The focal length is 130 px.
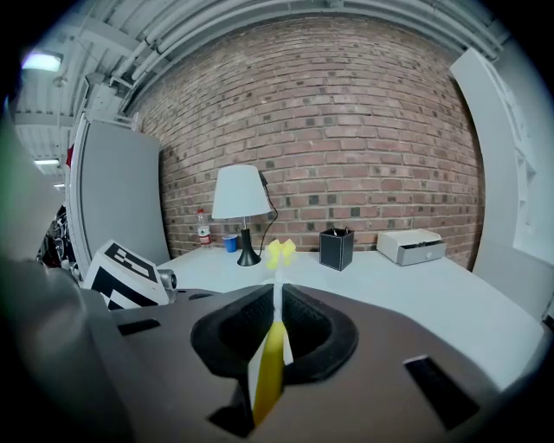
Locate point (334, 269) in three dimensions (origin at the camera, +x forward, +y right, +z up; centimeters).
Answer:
(40.2, 18.5, -16.6)

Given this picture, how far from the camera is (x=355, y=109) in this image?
1.442ft

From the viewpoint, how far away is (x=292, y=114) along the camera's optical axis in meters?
0.51

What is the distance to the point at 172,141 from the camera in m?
0.69

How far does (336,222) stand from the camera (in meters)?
0.54

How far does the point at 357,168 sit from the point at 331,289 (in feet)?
1.59

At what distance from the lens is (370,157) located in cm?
46.6

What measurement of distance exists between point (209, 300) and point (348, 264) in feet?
1.52

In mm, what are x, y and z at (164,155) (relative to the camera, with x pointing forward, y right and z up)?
(724, -850, 477)

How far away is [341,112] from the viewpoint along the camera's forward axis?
0.46m

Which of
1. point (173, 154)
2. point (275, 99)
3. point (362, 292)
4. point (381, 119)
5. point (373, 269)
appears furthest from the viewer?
point (173, 154)

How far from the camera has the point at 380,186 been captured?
476mm

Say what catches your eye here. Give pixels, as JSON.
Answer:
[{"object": "brush", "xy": [272, 346]}]

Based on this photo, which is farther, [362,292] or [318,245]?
[318,245]

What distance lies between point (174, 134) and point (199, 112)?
0.26 metres

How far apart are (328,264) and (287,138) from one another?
0.55 meters

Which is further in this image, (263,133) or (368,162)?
(263,133)

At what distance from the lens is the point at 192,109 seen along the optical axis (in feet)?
2.02
